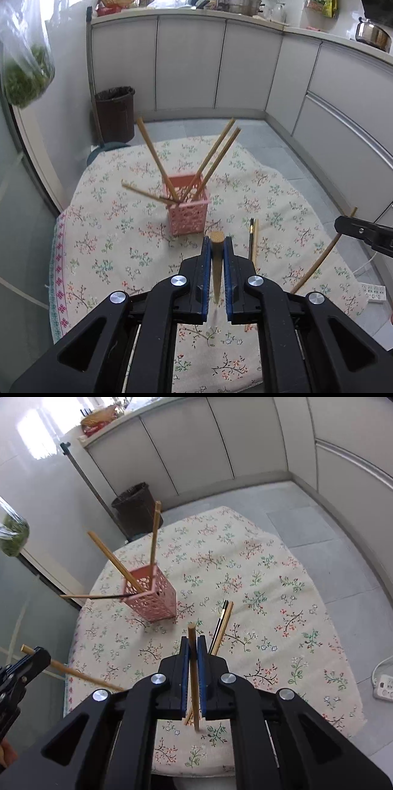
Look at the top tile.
The estimated depth of the pink perforated basket seen at (187, 213) from the camera is 34.8cm.
Of the pair the dark waste bin seen at (116, 112) and the floral tablecloth seen at (107, 241), the one farther out is the dark waste bin.
The picture puts pixel (120, 236) at a depth of 38.4cm.
As far as I can tell, pixel (179, 186) is 38.0cm from the camera.
Seen from the camera, pixel (280, 67) lies at a depth of 101.7cm.
Taking pixel (286, 215) as the reference, pixel (101, 58) is farther away by 41.7cm.
Weighing pixel (364, 277) against pixel (271, 164) for camera distance, the nearer is pixel (364, 277).
